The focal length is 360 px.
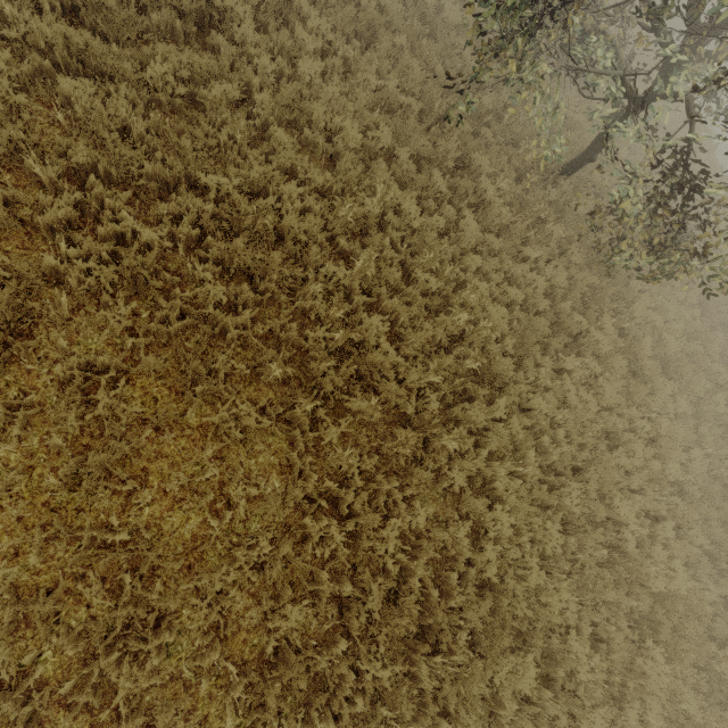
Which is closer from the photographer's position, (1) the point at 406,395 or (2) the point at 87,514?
(2) the point at 87,514

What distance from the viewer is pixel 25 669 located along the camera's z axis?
3.31m

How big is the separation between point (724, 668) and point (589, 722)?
4024 mm

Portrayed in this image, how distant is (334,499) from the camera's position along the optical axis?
16.6 feet

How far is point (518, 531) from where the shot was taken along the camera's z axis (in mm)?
6168

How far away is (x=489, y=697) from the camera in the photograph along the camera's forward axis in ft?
16.2

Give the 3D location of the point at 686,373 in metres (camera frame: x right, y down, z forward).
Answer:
(9.02, 0.27, 10.18)

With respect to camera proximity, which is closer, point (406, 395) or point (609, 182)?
point (406, 395)

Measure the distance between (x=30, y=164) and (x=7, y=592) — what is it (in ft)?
15.2

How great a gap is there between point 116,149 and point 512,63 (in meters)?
6.13

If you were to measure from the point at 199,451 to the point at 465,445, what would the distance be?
13.4 ft

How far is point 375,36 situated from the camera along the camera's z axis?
838 cm

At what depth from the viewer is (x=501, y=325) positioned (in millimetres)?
7414

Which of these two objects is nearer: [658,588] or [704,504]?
[658,588]

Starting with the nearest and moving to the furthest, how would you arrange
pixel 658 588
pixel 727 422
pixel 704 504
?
1. pixel 658 588
2. pixel 704 504
3. pixel 727 422

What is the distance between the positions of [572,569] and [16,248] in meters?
9.43

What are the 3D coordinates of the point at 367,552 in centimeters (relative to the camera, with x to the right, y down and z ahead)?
(6, 261, 505)

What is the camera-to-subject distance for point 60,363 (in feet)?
13.5

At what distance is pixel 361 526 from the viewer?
16.3 ft

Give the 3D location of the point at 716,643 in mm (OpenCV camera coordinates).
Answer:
(7152, 5673, 7395)

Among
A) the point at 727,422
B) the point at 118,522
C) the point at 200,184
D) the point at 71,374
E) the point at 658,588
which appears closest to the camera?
the point at 118,522

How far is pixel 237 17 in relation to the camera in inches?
251

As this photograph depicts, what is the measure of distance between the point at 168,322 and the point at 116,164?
218 cm
